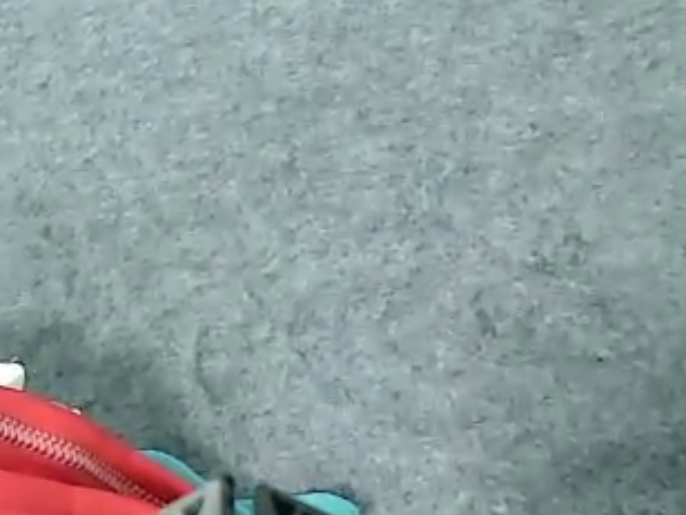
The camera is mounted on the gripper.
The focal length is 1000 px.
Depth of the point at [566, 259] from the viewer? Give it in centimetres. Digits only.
35.6
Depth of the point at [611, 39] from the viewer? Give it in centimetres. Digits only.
40.1
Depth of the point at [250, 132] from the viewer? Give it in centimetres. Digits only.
41.5
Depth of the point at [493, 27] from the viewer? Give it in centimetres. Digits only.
41.6
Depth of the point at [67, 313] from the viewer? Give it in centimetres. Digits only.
39.0
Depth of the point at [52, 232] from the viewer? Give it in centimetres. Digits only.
41.2
